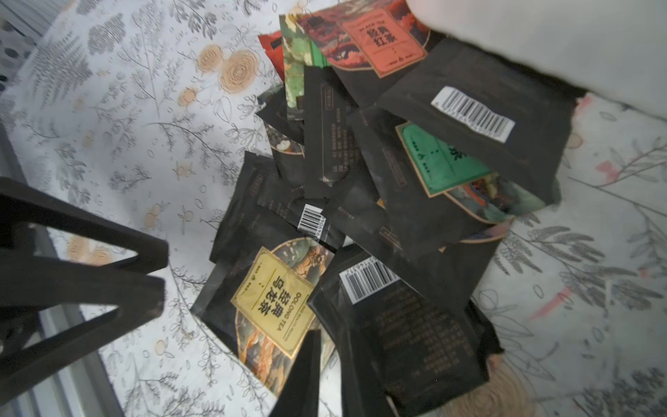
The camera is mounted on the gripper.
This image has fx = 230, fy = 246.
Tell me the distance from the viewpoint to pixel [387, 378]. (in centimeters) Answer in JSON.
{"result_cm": 11.8}
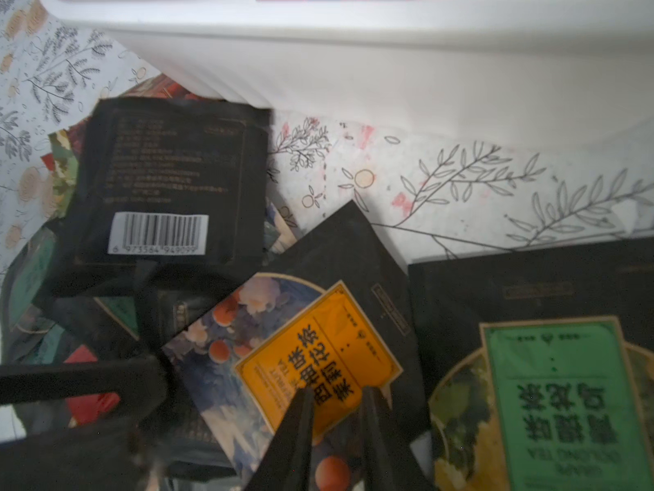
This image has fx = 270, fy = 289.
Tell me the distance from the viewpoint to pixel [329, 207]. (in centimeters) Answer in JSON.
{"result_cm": 12.3}
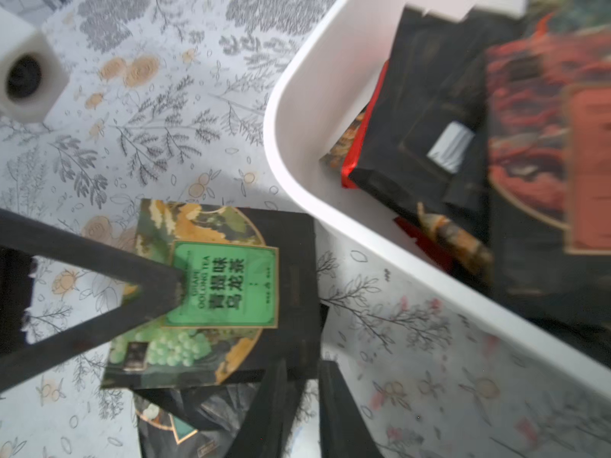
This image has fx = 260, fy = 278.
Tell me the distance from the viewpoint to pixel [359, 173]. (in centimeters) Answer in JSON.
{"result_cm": 12.5}
